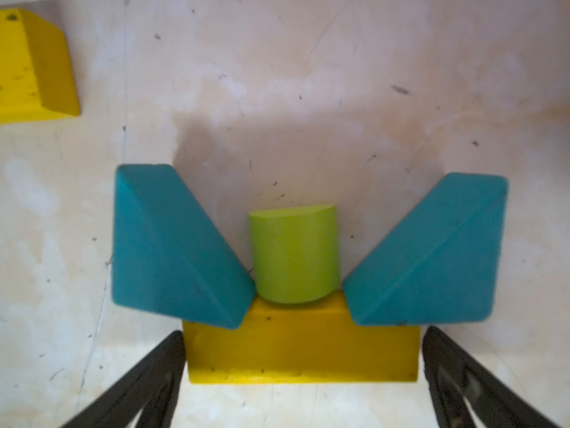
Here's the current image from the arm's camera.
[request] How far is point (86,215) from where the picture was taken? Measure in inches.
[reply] 4 in.
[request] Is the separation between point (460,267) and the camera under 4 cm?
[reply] No.
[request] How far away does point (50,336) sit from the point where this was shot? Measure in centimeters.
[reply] 12 cm.
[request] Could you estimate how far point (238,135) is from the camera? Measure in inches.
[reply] 4 in.
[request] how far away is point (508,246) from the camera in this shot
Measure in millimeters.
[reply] 93 mm.
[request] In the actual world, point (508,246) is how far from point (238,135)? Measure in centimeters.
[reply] 12 cm.
